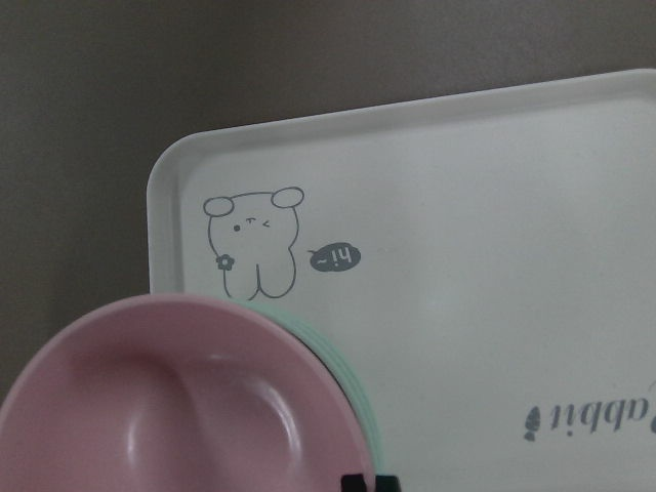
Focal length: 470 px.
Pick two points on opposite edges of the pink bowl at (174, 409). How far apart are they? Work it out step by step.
True span ~ 13.4 cm
Opposite edges: (8, 393), (342, 393)
Span in pixels = 342 - 8 = 334 px
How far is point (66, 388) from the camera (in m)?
0.200
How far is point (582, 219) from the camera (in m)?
0.250
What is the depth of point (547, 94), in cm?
26.0
